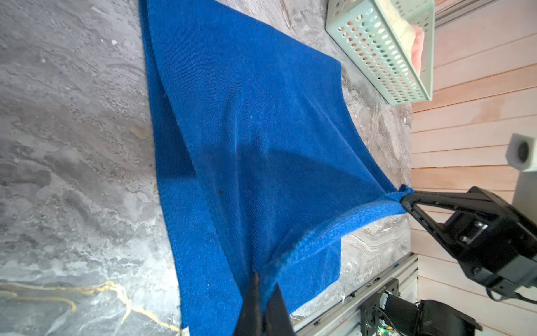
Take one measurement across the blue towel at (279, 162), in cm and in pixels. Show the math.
True size ~ 36.8 cm
Opposite edges: (254, 19), (305, 302)
Apparent size = sqrt((305 - 254)**2 + (302 - 19)**2) = 288 px
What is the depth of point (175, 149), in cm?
17.5
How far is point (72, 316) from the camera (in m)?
0.13
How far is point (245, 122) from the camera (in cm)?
21.4
